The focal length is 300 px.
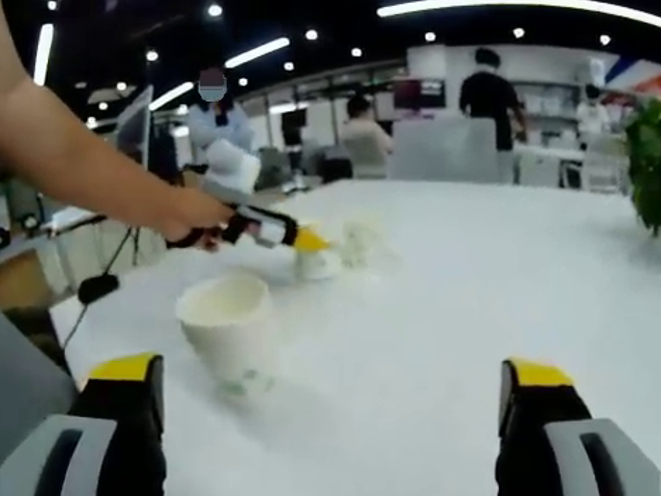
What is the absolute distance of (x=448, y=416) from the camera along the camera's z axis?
0.652 feet

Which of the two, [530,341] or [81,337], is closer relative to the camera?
[530,341]

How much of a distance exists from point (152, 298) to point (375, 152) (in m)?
2.17

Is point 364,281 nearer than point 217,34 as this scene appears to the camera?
Yes

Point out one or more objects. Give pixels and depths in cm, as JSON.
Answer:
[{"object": "small held cup", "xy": [316, 261], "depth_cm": 43.4}]

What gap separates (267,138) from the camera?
17.688ft

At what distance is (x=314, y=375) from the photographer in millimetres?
265

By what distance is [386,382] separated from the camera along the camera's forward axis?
0.25 meters

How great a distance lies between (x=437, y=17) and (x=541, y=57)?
72.56 inches

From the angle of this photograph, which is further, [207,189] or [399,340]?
[207,189]

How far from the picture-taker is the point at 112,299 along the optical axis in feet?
1.40

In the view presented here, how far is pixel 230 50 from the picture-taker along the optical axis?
12.985 ft

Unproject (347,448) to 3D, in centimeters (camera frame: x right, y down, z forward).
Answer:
(1.3, 15.0, 18.6)

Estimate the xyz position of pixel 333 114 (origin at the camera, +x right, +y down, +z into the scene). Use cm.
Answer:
(5.9, -254.2, 532.7)

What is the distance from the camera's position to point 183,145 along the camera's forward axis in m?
5.09

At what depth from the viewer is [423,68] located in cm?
437.5

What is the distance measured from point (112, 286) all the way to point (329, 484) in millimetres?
521

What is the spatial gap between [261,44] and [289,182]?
2.61 m
